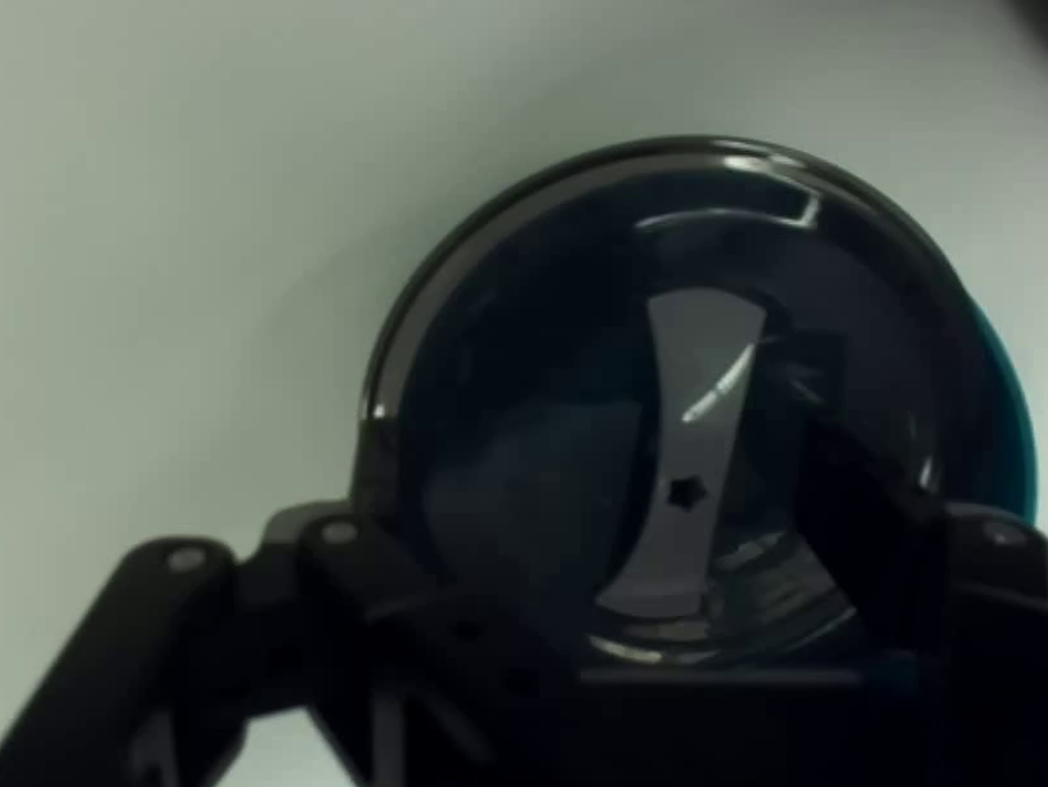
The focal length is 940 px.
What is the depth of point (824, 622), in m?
0.174
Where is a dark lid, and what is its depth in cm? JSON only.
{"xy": [520, 390], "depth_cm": 17.9}
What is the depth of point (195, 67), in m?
0.214
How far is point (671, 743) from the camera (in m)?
0.081
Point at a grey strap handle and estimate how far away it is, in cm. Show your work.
Pixel: (692, 442)
Edge pixels: (648, 620), (711, 288)
Apparent size = √((711 - 648)² + (620 - 288)²) = 338 px
Real size ≈ 6.4 cm
Distance = focal length × real size / apparent size = 940 × 6.4 / 338 = 17.8 cm
